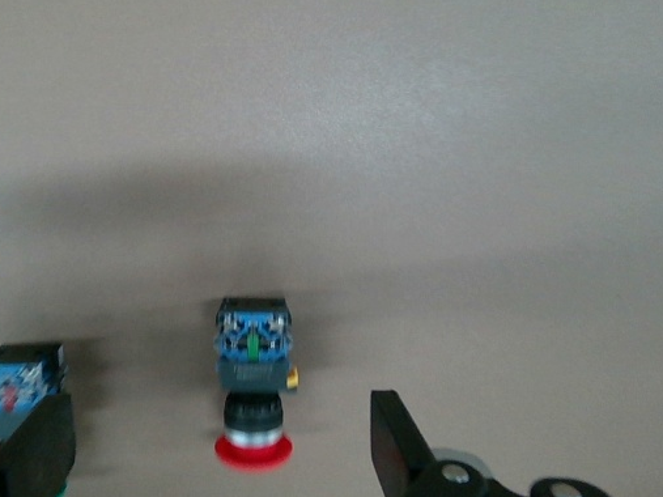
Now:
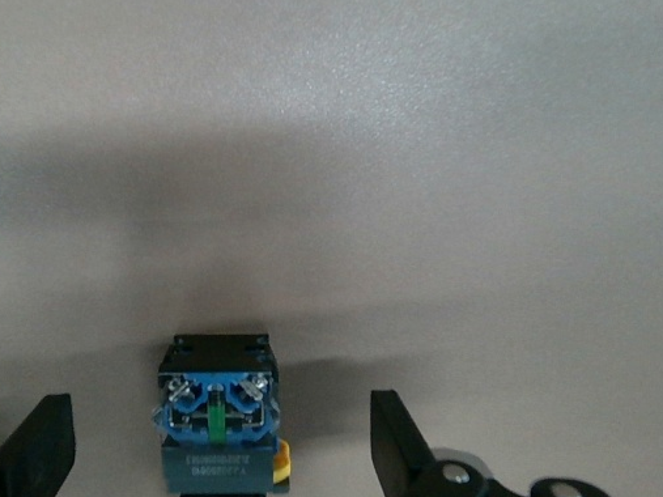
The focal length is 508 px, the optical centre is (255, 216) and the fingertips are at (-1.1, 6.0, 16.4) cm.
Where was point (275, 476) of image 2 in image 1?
[288, 383]
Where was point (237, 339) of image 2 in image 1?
[265, 300]
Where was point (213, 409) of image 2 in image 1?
[251, 338]
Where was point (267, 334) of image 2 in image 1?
[285, 298]
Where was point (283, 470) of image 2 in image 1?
[293, 380]
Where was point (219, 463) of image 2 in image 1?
[253, 372]
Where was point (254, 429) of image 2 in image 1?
[276, 351]
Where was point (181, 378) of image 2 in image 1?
[231, 317]
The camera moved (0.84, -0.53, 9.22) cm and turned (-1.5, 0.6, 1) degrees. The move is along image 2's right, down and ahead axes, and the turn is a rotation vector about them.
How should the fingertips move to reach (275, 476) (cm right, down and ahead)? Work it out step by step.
Match in image 1: (288, 383)
Lens distortion: small
Corrected for the turn = (288, 383) rotated by (1.5, -0.6, -1) degrees = (285, 368)
Disparity in y = 368 − 476 = -108 px
Pixels from centre = 368 − 216 = 152 px
Depth = (focal length × move down − pixels from centre × move ahead) ÷ disparity = (508 × (-0.53) − 152 × 9.22) ÷ (-108) = (-269.24 − 1401.44) ÷ (-108) = -1670.68 ÷ (-108) = 15.5 cm
Right of the camera = (x − centre x) × depth ÷ focal length = (275 − 255) × 15.5 ÷ 508 = 0.6 cm
Down from the camera = (y − centre y) × depth ÷ focal length = (476 − 216) × 15.5 ÷ 508 = 7.9 cm
Offset = (right, down, depth) − fingertips = (0.6, 7.9, 15.5) − (-1.1, 6.0, 16.4) = (1.7, 1.9, -0.9) cm
Between the fingers? no
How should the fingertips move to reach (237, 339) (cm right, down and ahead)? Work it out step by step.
Match in image 1: (265, 300)
Lens distortion: small
Corrected for the turn = (265, 300) rotated by (1.5, -0.6, -1) degrees = (261, 286)
Disparity in y = 286 − 339 = -53 px
Pixels from centre = 286 − 216 = 70 px
Depth = (focal length × move down − pixels from centre × move ahead) ÷ disparity = (508 × (-0.53) − 70 × 9.22) ÷ (-53) = (-269.24 − 645.4) ÷ (-53) = -914.64 ÷ (-53) = 17.3 cm
Right of the camera = (x − centre x) × depth ÷ focal length = (237 − 255) × 17.3 ÷ 508 = -0.6 cm
Down from the camera = (y − centre y) × depth ÷ focal length = (339 − 216) × 17.3 ÷ 508 = 4.2 cm
Offset = (right, down, depth) − fingertips = (-0.6, 4.2, 17.3) − (-1.1, 6.0, 16.4) = (0.5, -1.8, 0.9) cm
Between the fingers? maybe
